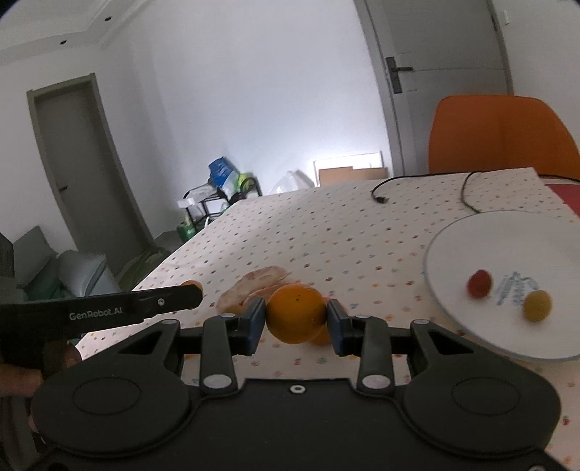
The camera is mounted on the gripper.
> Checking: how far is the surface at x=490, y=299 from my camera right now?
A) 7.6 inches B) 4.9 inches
A) 7.6 inches
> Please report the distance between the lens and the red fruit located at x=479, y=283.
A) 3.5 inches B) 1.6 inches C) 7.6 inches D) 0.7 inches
C) 7.6 inches
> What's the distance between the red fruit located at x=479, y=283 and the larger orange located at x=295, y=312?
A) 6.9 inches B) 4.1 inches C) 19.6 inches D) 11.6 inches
A) 6.9 inches
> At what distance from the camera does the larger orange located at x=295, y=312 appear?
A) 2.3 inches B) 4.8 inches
B) 4.8 inches
